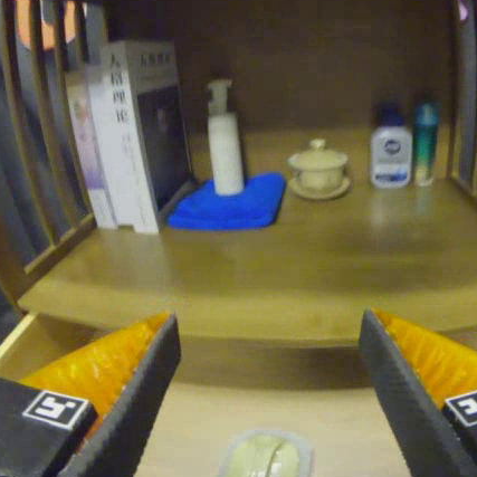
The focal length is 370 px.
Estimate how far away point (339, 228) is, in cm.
42.8
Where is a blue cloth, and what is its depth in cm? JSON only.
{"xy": [211, 211], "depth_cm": 45.9}
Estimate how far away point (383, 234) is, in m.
0.405
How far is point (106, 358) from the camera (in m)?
0.100
